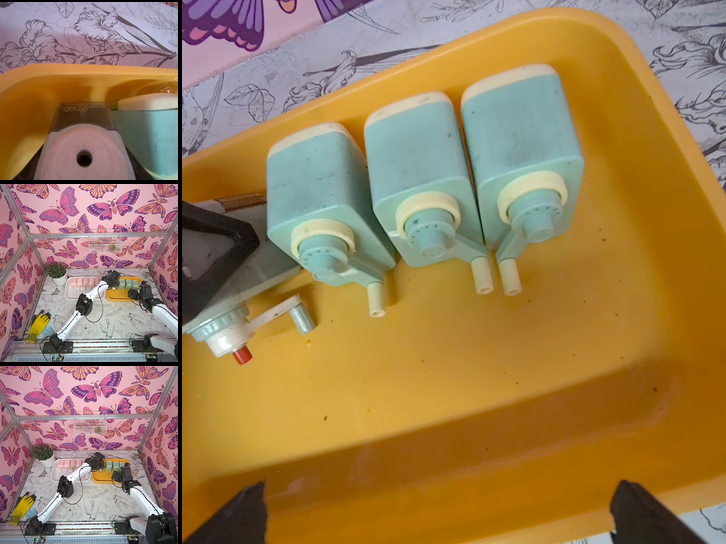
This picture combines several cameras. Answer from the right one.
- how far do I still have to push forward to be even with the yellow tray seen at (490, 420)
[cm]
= 10.4
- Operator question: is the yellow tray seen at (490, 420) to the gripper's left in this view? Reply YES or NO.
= NO
